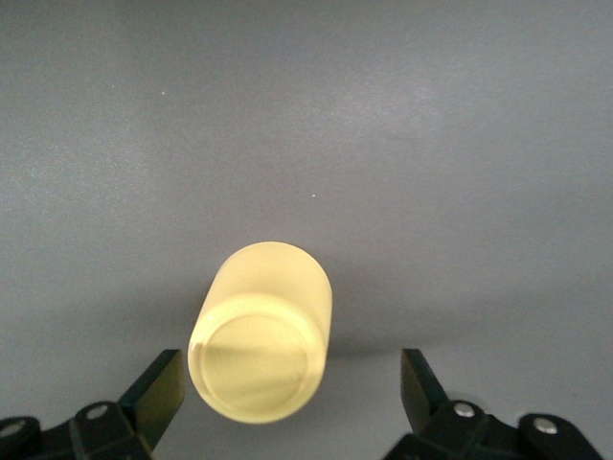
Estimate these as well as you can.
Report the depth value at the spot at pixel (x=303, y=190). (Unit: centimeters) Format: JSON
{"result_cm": 22.8}
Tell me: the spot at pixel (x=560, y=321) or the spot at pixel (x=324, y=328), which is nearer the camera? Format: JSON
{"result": "spot at pixel (x=324, y=328)"}
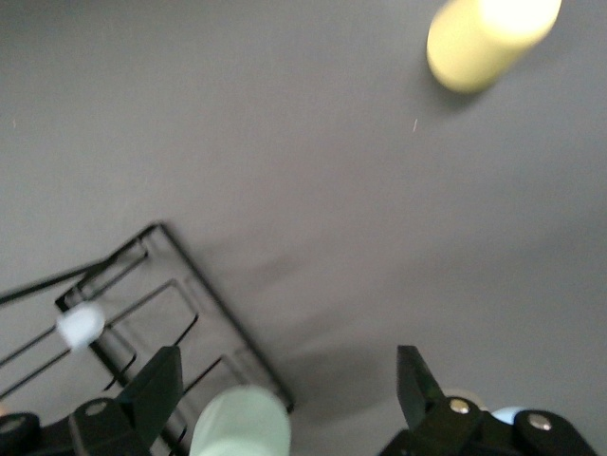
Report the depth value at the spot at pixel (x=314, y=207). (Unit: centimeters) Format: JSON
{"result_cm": 34.5}
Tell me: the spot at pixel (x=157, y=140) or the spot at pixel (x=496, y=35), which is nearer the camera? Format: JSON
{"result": "spot at pixel (x=496, y=35)"}
